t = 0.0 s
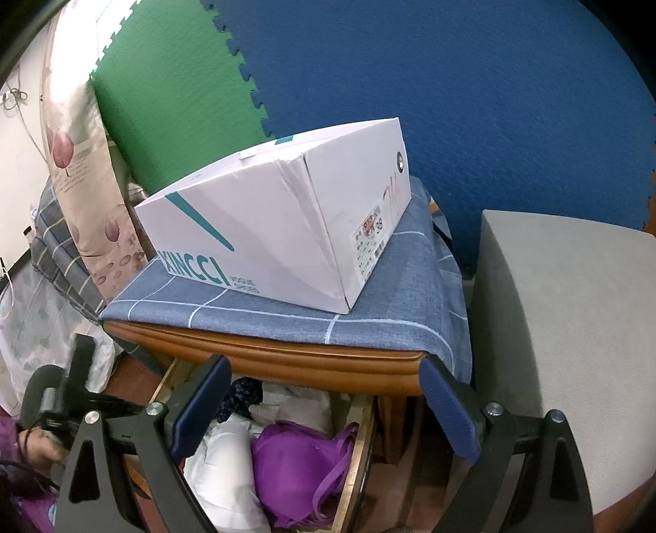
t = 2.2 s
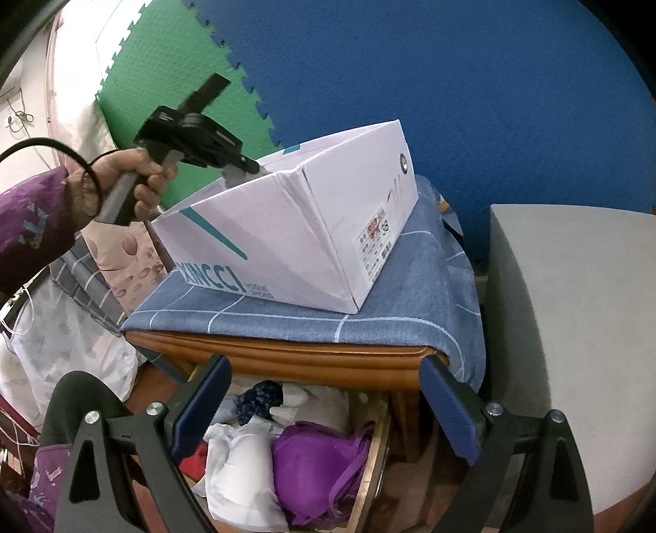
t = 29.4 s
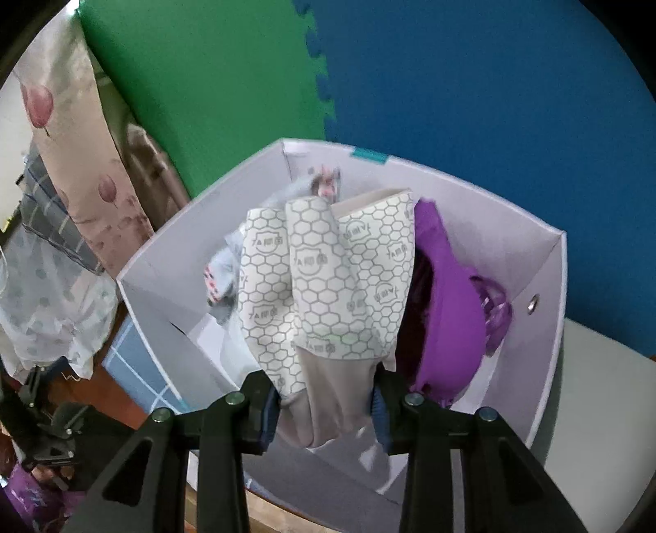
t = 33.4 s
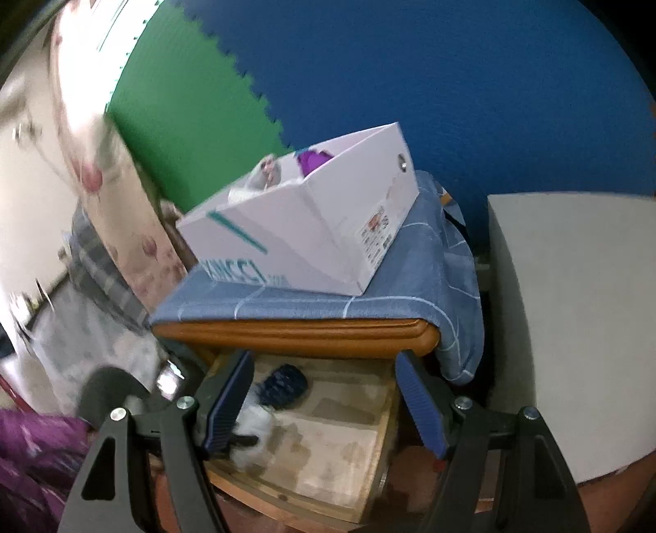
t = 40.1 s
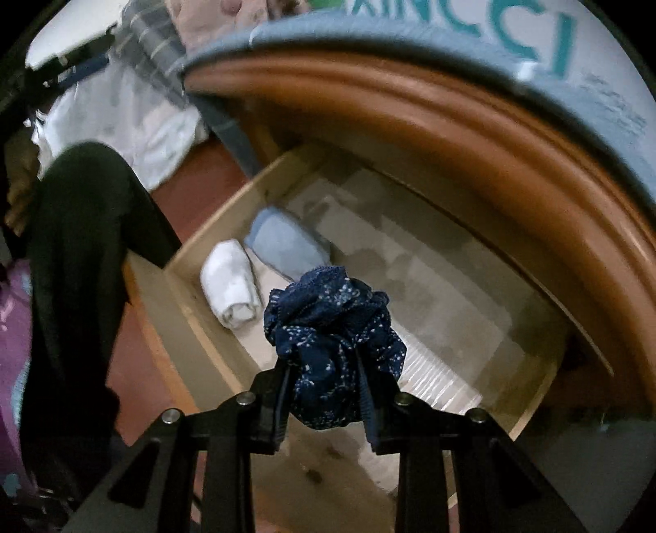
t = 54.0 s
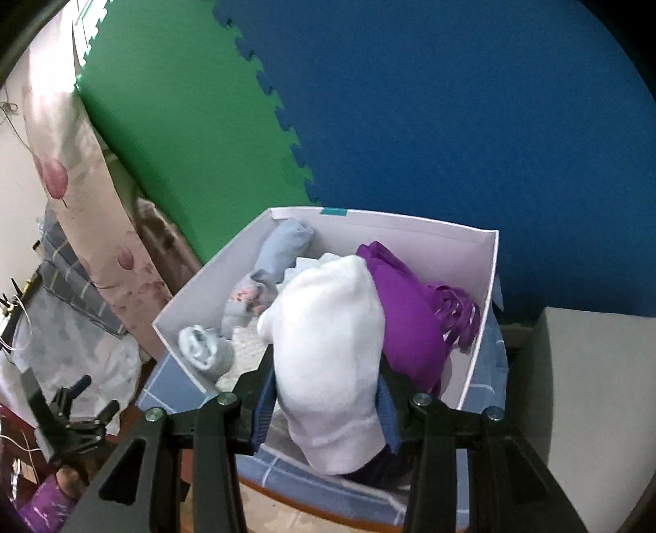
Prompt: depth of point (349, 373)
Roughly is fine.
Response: From the viewpoint of this photo, point (349, 373) is 4 inches away.

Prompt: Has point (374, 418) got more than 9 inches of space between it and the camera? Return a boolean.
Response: False

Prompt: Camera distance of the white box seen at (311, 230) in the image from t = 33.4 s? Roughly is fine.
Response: Judging by eye, the white box seen at (311, 230) in the image from t = 33.4 s is 8 inches from the camera.

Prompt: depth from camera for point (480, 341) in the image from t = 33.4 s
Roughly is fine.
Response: The range from the camera to point (480, 341) in the image from t = 33.4 s is 11 inches.

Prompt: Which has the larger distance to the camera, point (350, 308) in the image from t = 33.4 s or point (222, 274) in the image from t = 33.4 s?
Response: Between point (350, 308) in the image from t = 33.4 s and point (222, 274) in the image from t = 33.4 s, the more distant from the lens is point (222, 274) in the image from t = 33.4 s.

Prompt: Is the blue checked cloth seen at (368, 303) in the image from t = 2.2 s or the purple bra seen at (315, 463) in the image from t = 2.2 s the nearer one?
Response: Looking at the blue checked cloth seen at (368, 303) in the image from t = 2.2 s and the purple bra seen at (315, 463) in the image from t = 2.2 s, the camera sits closer to the blue checked cloth.

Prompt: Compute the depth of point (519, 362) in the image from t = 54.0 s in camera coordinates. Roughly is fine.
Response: From where the picture was taken, point (519, 362) in the image from t = 54.0 s is about 13 inches away.

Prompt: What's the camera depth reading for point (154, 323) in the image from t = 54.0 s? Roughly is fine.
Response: The z-distance from the camera to point (154, 323) in the image from t = 54.0 s is 9 inches.

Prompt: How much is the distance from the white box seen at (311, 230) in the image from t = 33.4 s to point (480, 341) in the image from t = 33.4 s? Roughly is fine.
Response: In the real scene, the white box seen at (311, 230) in the image from t = 33.4 s and point (480, 341) in the image from t = 33.4 s are separated by 10 inches, point to point.

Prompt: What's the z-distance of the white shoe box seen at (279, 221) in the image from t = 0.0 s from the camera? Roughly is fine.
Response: Along the camera's viewing axis, the white shoe box seen at (279, 221) in the image from t = 0.0 s is 6 inches out.

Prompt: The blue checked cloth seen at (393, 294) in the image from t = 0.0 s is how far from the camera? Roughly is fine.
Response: Looking through the camera, the blue checked cloth seen at (393, 294) in the image from t = 0.0 s is about 7 inches away.

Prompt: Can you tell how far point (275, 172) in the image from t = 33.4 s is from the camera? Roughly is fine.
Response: The photo places point (275, 172) in the image from t = 33.4 s at a depth of 14 inches.

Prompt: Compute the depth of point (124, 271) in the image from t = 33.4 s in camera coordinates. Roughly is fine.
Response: The range from the camera to point (124, 271) in the image from t = 33.4 s is 28 inches.

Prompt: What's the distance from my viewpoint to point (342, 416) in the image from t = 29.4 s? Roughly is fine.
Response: The scene depth at point (342, 416) in the image from t = 29.4 s is 4 inches.

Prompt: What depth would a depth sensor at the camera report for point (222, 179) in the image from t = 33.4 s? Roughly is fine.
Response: The camera is separated from point (222, 179) in the image from t = 33.4 s by 27 inches.

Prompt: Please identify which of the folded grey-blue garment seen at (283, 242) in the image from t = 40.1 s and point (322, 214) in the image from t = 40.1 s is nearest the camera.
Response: Comparing how far the folded grey-blue garment seen at (283, 242) in the image from t = 40.1 s and point (322, 214) in the image from t = 40.1 s are from the camera, the nearer is the folded grey-blue garment seen at (283, 242) in the image from t = 40.1 s.

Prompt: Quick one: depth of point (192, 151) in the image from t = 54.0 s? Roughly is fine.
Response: Looking through the camera, point (192, 151) in the image from t = 54.0 s is about 19 inches away.

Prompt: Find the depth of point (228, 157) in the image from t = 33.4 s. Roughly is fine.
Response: Point (228, 157) in the image from t = 33.4 s appears at a camera distance of 25 inches.

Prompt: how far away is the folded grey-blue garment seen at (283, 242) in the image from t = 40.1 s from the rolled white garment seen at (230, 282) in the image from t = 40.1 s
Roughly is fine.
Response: distance from the rolled white garment seen at (230, 282) in the image from t = 40.1 s to the folded grey-blue garment seen at (283, 242) in the image from t = 40.1 s is roughly 3 inches

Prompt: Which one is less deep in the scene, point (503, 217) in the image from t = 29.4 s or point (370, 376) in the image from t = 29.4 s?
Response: Comparing point (503, 217) in the image from t = 29.4 s and point (370, 376) in the image from t = 29.4 s, the smaller distance from the camera belongs to point (370, 376) in the image from t = 29.4 s.

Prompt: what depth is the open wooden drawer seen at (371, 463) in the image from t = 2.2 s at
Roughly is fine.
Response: Measured from the camera, the open wooden drawer seen at (371, 463) in the image from t = 2.2 s is 9 inches away.

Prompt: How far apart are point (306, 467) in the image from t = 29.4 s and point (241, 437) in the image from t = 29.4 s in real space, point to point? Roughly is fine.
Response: Straight-line distance, point (306, 467) in the image from t = 29.4 s to point (241, 437) in the image from t = 29.4 s: 4 inches.

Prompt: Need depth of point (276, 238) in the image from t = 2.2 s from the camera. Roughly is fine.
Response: From the lens, point (276, 238) in the image from t = 2.2 s is about 7 inches away.

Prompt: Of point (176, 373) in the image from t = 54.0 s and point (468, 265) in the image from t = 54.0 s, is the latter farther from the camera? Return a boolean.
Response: False

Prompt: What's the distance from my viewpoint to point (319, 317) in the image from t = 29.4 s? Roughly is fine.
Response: Point (319, 317) in the image from t = 29.4 s has a depth from the camera of 3 inches.

